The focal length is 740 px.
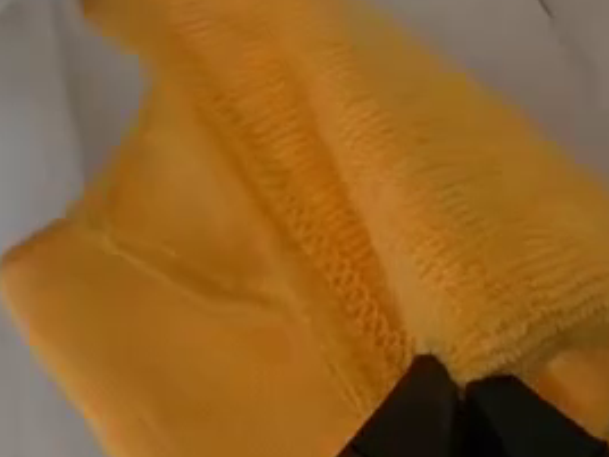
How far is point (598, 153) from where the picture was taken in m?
0.157

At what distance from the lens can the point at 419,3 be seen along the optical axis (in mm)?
194

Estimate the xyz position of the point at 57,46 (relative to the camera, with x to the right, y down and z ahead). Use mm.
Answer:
(-82, -61, 265)

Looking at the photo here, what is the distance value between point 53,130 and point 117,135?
2.9 centimetres

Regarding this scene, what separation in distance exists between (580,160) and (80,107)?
163mm

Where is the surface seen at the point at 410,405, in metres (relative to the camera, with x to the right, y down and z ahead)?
(0.012, 0.020, 0.083)

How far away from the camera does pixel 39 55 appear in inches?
10.58

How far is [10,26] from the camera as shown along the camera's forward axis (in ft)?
0.929

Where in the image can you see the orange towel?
(346, 242)

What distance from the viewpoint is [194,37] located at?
15.8 cm

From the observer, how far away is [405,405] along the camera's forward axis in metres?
0.083

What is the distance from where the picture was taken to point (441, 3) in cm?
19.0

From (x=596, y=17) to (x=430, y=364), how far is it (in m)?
0.109

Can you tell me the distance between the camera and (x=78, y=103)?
251 mm
